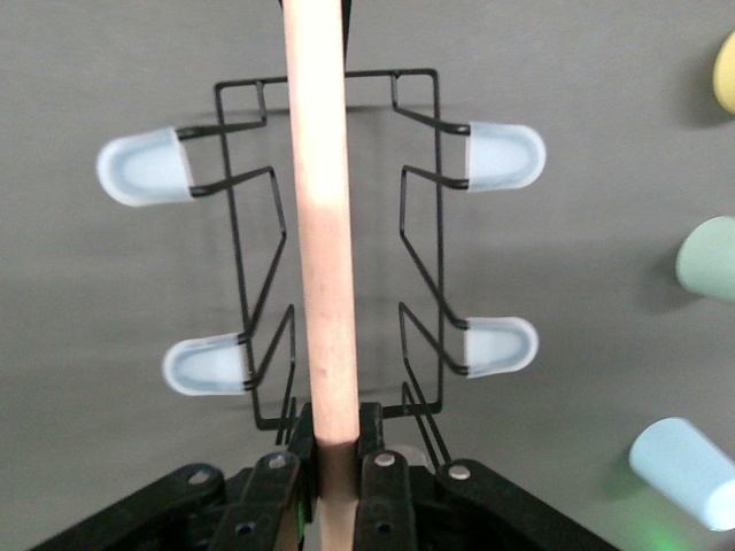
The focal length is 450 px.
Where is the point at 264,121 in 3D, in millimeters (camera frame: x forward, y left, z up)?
(321, 77, 115)

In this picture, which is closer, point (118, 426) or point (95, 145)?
point (95, 145)

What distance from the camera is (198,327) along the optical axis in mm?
358

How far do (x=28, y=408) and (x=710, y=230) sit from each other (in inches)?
23.76

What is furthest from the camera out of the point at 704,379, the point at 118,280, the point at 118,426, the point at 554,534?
the point at 704,379

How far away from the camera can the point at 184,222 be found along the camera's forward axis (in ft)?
1.093

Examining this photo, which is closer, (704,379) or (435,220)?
(435,220)

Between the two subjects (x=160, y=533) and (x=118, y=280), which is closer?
(x=160, y=533)

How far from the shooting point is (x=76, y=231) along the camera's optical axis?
1.057 ft

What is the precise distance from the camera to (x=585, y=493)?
0.486 metres

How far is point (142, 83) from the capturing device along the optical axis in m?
0.302

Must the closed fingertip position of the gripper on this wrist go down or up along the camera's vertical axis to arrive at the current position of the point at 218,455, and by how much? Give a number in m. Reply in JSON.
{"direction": "down", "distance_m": 0.093}

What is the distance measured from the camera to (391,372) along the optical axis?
40.0cm

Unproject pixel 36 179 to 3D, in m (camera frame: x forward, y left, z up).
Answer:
(0.308, 0.234, 0.071)

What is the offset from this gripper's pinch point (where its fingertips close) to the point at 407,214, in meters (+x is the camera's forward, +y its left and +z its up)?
(0.196, -0.039, 0.116)

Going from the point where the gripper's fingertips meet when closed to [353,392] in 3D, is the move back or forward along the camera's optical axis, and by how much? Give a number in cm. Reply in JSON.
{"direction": "back", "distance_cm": 3.5}

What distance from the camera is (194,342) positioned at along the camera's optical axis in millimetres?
146

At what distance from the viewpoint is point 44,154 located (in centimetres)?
30.5

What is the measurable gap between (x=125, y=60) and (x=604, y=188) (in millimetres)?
384

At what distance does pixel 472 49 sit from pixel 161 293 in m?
0.302

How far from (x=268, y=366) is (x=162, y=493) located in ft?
0.876

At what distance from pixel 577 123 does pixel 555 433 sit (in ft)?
0.988

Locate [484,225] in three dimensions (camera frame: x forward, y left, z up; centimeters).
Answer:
(37.5, -9.5, 4.6)

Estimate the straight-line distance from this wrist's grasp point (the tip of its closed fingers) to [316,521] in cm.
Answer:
6.8

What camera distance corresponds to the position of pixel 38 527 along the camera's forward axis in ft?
1.258

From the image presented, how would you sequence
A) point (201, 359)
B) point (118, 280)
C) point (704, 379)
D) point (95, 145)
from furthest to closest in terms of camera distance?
point (704, 379) > point (118, 280) > point (95, 145) > point (201, 359)

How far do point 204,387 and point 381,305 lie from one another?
245mm
